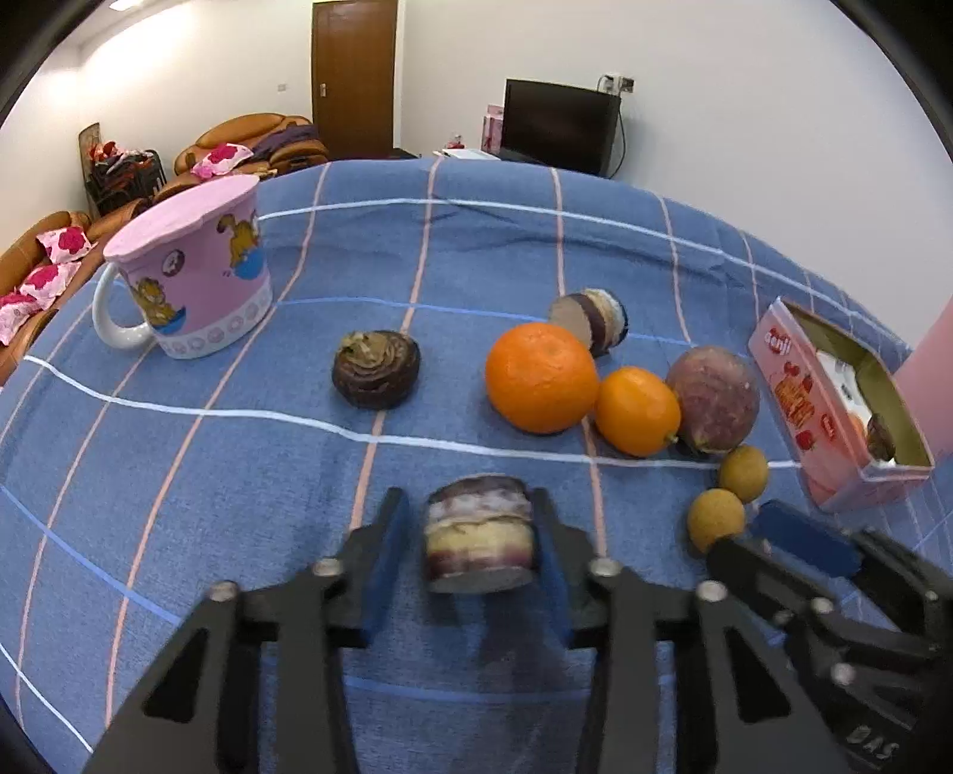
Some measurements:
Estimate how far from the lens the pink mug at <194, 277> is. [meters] The camera is 0.137 meters from the pink mug at <194, 277>.
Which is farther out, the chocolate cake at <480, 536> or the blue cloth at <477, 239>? The blue cloth, it's more distant.
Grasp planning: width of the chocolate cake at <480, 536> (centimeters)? Roughly 3.0 centimeters.
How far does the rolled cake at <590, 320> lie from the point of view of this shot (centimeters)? It's 16.4 centimeters away.
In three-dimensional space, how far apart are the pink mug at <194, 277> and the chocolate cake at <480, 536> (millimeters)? ~177 millimeters
